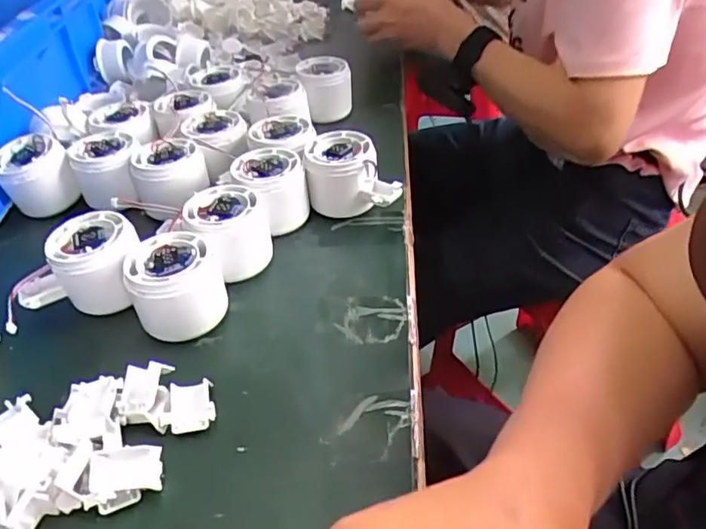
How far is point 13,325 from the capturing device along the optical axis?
369 millimetres

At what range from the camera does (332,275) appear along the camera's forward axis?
1.412 ft

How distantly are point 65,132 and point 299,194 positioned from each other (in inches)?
9.46

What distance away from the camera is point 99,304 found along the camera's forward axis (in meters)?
0.402

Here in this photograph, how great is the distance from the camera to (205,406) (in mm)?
332

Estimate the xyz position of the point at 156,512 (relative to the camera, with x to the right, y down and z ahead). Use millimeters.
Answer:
(-98, 124, 295)

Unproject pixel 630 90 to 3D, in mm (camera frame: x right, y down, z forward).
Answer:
(270, -170, 575)

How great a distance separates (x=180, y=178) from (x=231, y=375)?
0.192 metres

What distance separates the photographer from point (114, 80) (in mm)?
658

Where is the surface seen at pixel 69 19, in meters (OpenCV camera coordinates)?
(-0.291, -0.251, 0.606)

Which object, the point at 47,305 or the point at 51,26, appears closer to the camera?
the point at 47,305

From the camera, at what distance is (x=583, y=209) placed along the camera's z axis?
0.718 metres

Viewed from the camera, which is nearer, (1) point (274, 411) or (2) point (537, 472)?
(2) point (537, 472)

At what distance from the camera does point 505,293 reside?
85.7cm

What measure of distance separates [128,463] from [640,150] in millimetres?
647

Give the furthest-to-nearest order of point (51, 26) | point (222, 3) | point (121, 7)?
point (222, 3) > point (121, 7) > point (51, 26)

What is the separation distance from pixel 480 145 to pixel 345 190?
647 mm

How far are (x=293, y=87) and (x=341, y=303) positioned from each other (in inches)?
10.49

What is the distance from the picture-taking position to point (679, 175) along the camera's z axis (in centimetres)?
72.7

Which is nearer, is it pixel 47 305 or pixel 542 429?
pixel 542 429

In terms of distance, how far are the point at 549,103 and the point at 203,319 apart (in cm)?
44.0

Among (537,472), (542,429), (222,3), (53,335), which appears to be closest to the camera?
(537,472)

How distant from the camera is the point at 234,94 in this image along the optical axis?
22.93 inches
